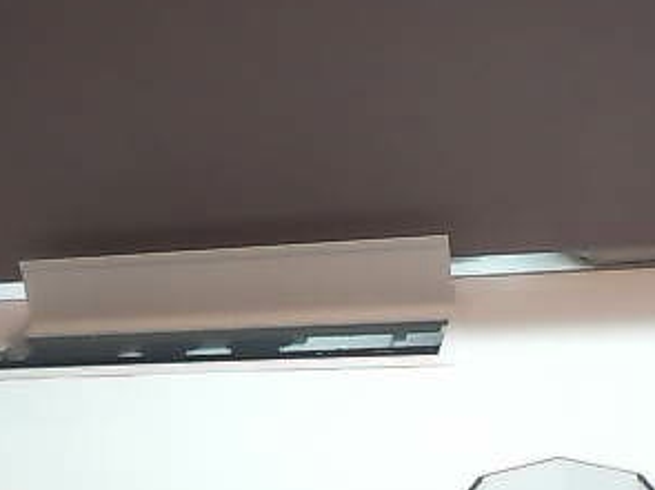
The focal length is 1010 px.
The partition near [349, 54] sits seventy-four centimetres from the camera.
The Euclidean distance from the partition near [349, 54] to the point at [460, 145] measures eleven centimetres.
Along the camera's viewing axis, the point at [549, 38] is seventy centimetres out.
The camera is separated from the point at [118, 123] by eighty-one centimetres.
Along the camera's viewing axis, the point at [482, 335] is seventy-one centimetres out.
The depth of the point at [5, 1] is seventy-nine centimetres.
From the lens, the point at [525, 205] is about seventy-six centimetres away.
The point at [460, 145] appears at a camera distance of seventy-five centimetres.
